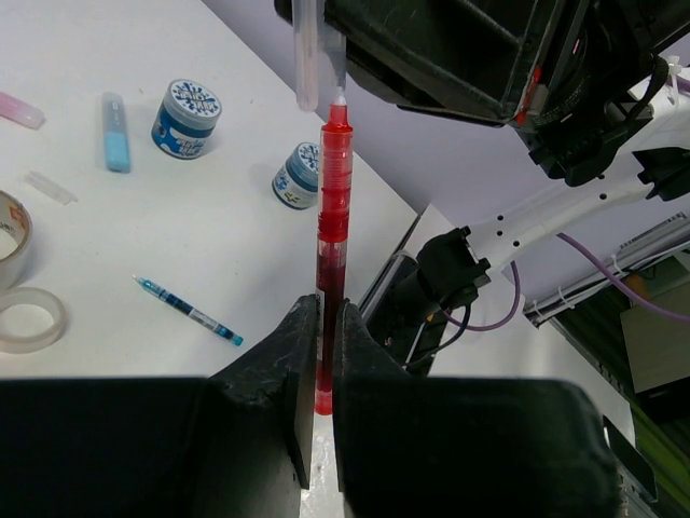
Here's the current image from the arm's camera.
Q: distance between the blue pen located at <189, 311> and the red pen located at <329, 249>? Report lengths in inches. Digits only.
12.8

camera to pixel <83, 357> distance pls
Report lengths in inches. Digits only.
13.5

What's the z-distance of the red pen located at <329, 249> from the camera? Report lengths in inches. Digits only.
5.1

